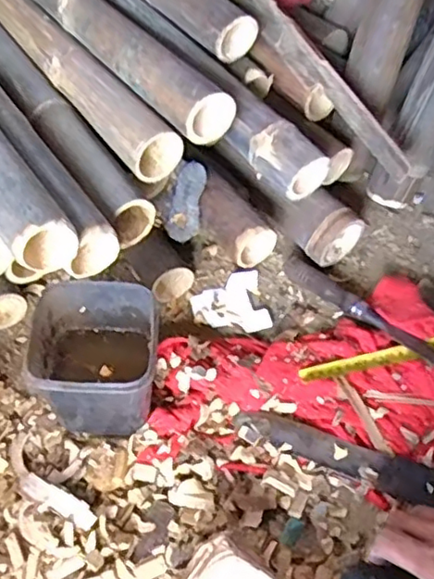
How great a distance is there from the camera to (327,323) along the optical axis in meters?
0.69

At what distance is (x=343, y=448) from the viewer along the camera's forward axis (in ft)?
1.96

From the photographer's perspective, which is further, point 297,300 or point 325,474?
point 297,300

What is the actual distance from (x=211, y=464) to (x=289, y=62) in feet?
1.52

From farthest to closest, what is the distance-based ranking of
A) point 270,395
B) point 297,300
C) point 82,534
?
1. point 297,300
2. point 270,395
3. point 82,534

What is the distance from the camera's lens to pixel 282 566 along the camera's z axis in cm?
53.0

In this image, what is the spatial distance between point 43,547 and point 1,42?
595mm

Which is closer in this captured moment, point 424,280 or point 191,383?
point 191,383

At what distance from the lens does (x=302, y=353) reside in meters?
0.66

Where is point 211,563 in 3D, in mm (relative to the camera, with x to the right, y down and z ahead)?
(-5, 216, 489)

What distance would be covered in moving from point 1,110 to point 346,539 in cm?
54.4

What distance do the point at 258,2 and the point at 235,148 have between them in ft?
0.68

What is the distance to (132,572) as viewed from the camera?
1.748 ft

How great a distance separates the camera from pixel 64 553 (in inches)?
21.13

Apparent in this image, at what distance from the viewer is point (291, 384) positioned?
2.081ft

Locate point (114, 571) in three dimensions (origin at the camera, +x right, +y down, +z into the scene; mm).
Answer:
(-89, 243, 531)

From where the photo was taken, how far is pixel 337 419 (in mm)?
614

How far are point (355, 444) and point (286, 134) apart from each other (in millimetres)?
310

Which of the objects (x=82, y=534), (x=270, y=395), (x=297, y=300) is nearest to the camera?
(x=82, y=534)

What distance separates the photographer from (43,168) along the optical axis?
23.86 inches

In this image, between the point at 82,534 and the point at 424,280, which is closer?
the point at 82,534

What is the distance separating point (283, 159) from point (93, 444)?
1.100 ft

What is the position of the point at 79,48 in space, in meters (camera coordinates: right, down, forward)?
(-0.161, -0.280, 0.716)
